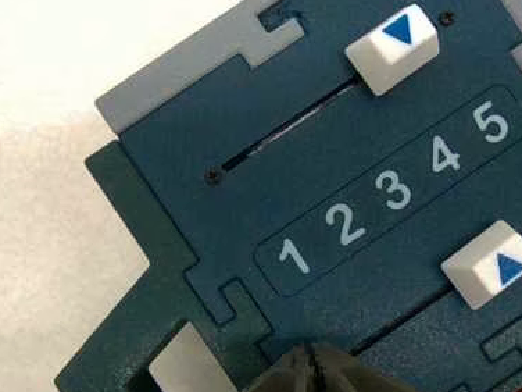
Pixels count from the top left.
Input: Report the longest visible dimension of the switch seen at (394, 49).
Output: 1.8cm
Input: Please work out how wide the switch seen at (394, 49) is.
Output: 1.3cm
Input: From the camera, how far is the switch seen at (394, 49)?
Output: 12.9cm
